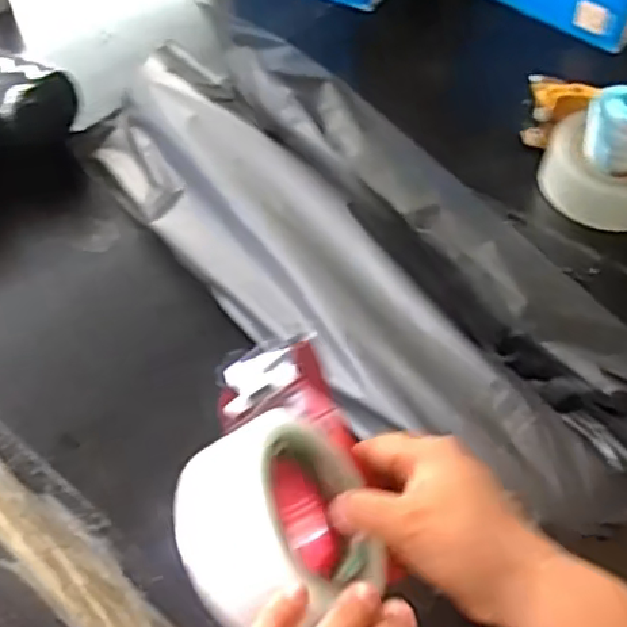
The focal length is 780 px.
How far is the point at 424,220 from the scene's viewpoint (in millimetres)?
632

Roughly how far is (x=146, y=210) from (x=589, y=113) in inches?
17.33

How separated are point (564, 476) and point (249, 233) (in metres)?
0.330

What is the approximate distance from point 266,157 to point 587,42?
1.712 feet

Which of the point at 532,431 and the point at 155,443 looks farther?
the point at 155,443

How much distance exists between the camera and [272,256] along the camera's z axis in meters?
0.663

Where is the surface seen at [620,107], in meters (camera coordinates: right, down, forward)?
(0.290, -0.195, 0.742)

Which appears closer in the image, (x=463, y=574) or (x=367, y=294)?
(x=463, y=574)

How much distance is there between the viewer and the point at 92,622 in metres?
0.533

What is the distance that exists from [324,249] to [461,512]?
29.1 cm

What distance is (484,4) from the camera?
1.077 metres

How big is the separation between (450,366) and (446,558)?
189 mm

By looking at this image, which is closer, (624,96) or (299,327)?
(299,327)

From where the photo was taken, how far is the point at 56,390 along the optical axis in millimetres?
662

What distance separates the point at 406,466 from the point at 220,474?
11.3 cm

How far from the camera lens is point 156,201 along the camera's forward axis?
0.754 m

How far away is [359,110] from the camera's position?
2.409ft

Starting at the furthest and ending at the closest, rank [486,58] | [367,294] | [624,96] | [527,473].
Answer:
1. [486,58]
2. [624,96]
3. [367,294]
4. [527,473]

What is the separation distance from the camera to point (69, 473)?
60.8 cm

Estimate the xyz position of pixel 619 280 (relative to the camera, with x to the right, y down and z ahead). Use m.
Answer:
(0.289, -0.031, 0.745)

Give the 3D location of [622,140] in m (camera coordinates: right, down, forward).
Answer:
(0.297, -0.167, 0.756)

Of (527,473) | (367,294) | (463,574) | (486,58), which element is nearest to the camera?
(463,574)

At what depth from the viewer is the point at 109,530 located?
0.584 m
